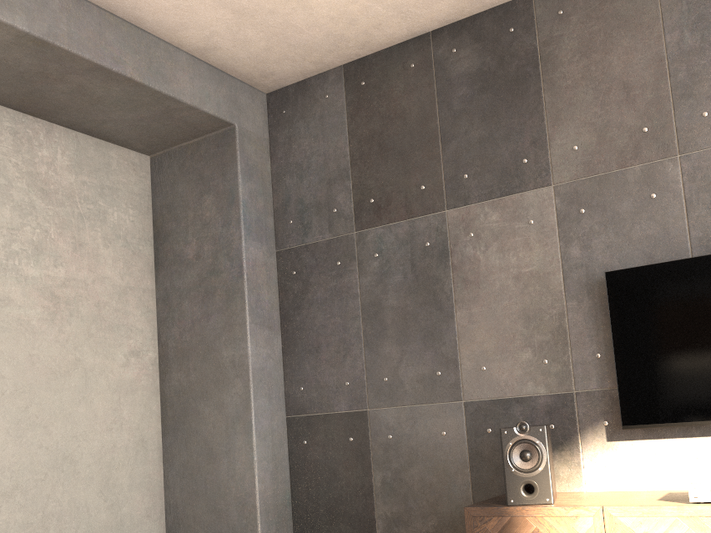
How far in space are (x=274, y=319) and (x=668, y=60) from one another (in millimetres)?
2505

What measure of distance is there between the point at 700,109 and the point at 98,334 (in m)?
3.34

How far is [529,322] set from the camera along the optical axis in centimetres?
362

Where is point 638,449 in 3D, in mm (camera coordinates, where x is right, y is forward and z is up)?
(1286, 3250, -826)

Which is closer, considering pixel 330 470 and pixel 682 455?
pixel 682 455

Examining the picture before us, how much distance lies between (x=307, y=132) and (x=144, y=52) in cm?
104

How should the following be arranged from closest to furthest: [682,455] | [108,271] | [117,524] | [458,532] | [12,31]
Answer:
[682,455] < [12,31] < [458,532] < [117,524] < [108,271]

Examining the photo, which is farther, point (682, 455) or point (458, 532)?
point (458, 532)

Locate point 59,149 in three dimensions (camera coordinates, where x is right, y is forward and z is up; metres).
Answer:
(-1.67, 4.30, 0.65)

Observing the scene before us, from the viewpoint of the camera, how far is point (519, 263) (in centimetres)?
370

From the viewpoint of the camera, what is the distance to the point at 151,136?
4.57 m

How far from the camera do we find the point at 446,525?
12.1 feet

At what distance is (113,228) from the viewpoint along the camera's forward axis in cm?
450

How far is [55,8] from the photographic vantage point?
354cm

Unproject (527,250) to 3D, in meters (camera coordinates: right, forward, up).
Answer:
(0.86, 3.68, 0.08)

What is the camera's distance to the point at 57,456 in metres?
3.89

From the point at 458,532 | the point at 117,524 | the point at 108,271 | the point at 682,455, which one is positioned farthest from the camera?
the point at 108,271

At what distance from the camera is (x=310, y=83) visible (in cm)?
460

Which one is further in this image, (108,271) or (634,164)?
(108,271)

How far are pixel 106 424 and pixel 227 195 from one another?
1.50 metres

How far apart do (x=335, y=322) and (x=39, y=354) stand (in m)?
1.60

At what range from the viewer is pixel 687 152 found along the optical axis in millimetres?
3340

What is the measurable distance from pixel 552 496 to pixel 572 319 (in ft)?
2.97
